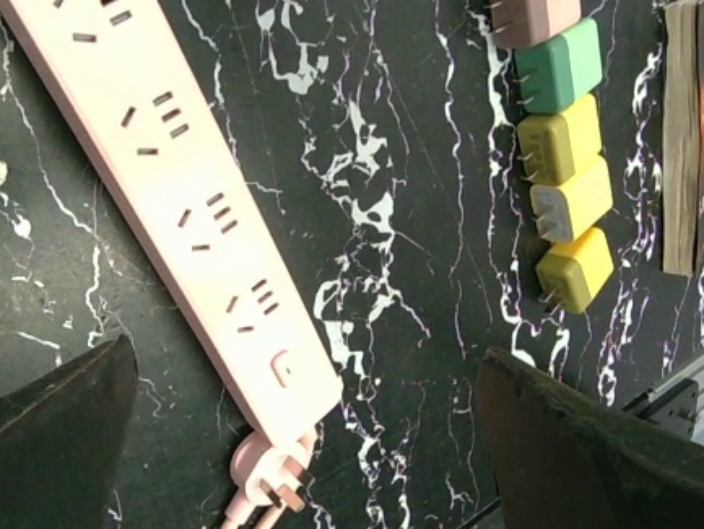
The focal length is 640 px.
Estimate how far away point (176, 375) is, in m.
0.284
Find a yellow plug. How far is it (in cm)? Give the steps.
Location: (576, 267)
Endpoints: (549, 303), (603, 231)
Span in the image = sqrt((603 - 549)^2 + (303 - 231)^2) = 90 px
True span ≈ 5.7 cm
Depth = focal length * true span / span in the image = 640 * 5.7 / 90 = 40.5 cm
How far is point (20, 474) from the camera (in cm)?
9.0
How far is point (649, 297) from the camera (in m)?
0.521
